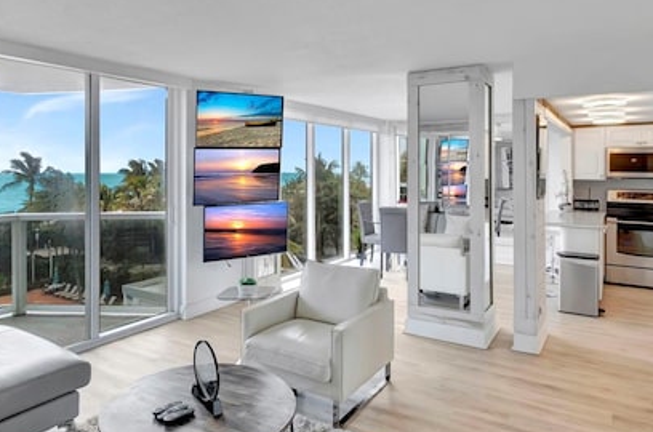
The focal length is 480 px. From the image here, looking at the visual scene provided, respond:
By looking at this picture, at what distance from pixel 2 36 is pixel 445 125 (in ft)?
11.7

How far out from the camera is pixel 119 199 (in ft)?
13.8

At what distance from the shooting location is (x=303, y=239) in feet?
22.5

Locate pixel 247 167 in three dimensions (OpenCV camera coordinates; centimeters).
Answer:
(-81, -50, 476)

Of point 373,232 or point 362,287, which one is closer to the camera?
point 362,287

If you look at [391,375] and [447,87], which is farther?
[447,87]

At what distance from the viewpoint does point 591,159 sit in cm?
662

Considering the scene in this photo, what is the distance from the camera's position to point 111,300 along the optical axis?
424 centimetres

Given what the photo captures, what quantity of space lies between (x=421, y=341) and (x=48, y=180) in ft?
11.2

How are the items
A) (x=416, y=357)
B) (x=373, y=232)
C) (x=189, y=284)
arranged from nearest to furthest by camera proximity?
(x=416, y=357), (x=189, y=284), (x=373, y=232)

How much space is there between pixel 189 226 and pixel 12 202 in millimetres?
1680

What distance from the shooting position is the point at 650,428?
3009 mm

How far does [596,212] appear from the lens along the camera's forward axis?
6.61 metres

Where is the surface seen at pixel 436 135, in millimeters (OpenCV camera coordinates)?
(986, -745, 4382)

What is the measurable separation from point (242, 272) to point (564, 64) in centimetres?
360

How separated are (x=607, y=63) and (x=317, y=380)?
315cm

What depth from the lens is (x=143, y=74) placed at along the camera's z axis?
13.6ft

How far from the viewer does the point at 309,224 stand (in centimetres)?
692

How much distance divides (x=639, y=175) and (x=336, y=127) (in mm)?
4014

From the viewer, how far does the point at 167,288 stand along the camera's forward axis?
4792mm

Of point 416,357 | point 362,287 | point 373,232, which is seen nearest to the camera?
point 362,287

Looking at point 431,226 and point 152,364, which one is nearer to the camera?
point 152,364

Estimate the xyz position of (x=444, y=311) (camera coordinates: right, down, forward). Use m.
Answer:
(1.03, 0.83, 4.43)
